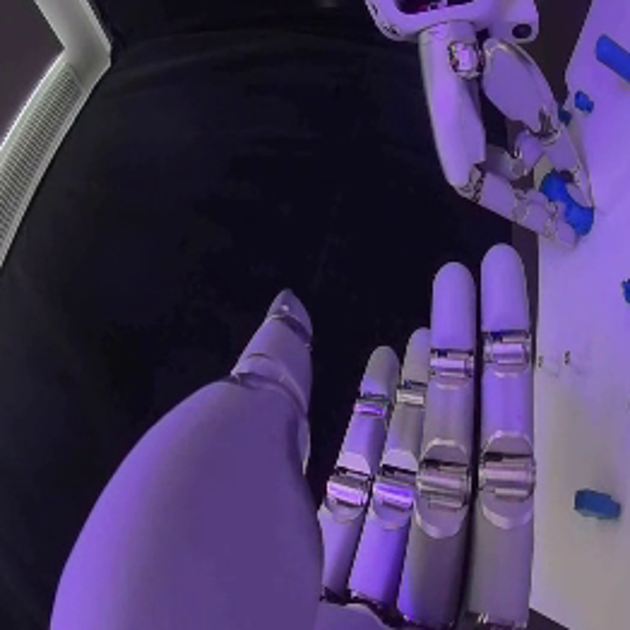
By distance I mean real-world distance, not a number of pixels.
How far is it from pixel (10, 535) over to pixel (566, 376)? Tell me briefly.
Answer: approx 44.6 in
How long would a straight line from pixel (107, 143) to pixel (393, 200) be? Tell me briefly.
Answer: They're about 36.4 in apart.
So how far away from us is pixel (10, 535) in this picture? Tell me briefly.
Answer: Pixel (10, 535) sits about 21.0 in away.
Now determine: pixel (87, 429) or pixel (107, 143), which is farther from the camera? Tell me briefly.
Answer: Pixel (107, 143) is further.
